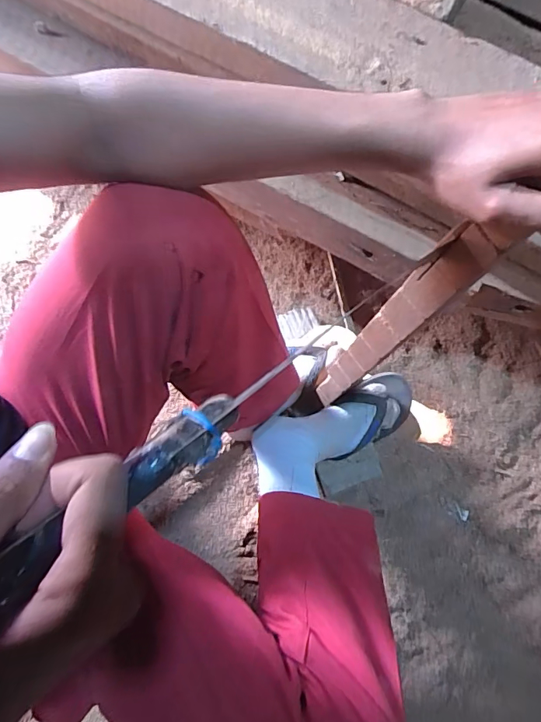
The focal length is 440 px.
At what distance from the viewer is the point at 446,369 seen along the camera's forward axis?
34.35 inches

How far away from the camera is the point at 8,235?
0.968m

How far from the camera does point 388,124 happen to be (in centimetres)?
31.2

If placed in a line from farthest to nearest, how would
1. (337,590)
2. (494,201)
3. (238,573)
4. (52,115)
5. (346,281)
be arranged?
1. (346,281)
2. (238,573)
3. (337,590)
4. (52,115)
5. (494,201)

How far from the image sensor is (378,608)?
0.509m

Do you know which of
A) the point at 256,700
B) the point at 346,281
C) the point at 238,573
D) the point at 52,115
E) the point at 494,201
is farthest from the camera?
the point at 346,281

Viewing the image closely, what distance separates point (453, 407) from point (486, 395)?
0.071 meters

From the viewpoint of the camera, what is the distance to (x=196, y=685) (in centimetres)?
42.7

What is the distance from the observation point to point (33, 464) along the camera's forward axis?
0.173 m

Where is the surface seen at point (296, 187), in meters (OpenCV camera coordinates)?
(0.040, -0.262, 0.692)

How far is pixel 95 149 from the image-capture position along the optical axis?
32.6cm

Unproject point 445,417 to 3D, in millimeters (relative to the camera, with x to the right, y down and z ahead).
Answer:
(340, 111, 849)

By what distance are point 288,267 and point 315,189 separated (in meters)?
0.234

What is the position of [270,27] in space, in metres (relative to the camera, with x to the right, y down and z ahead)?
(0.000, -0.406, 0.569)

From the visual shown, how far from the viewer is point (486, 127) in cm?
28.5

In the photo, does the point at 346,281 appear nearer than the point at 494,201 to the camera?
No

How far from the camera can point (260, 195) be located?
2.313 feet

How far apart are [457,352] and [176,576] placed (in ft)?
2.229

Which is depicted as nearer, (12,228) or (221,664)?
(221,664)

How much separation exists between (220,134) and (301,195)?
37.5 cm

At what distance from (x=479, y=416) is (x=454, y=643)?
40.7 cm

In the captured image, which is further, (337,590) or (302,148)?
(337,590)

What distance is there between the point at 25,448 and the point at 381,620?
478 mm
